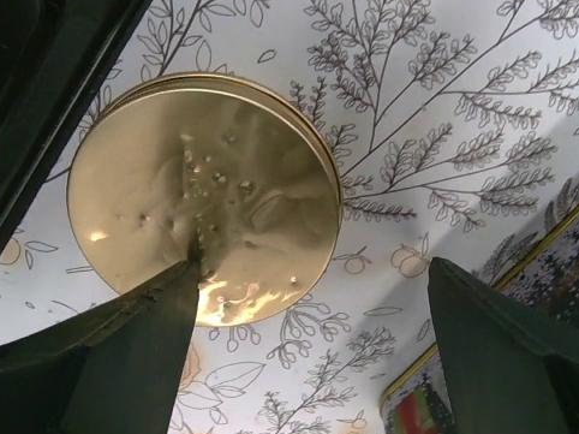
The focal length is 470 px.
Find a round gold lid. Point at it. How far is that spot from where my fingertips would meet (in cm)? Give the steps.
Where the fingertips would meet: at (313, 268), depth ~ 14.9 cm
Round gold lid: at (206, 160), depth ~ 12.9 cm
Ahead = object depth - fingertip depth = 12.9 - 14.9 = -2.0 cm
Right of the fingertips ~ -2.9 cm
Down from the fingertips ~ -3.2 cm
Distance = sqrt(ahead**2 + right**2 + down**2) = sqrt((-2.0)**2 + (-2.9)**2 + (-3.2)**2) = 4.8 cm
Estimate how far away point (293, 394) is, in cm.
19.4
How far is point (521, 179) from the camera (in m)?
0.153
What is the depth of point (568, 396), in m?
0.065
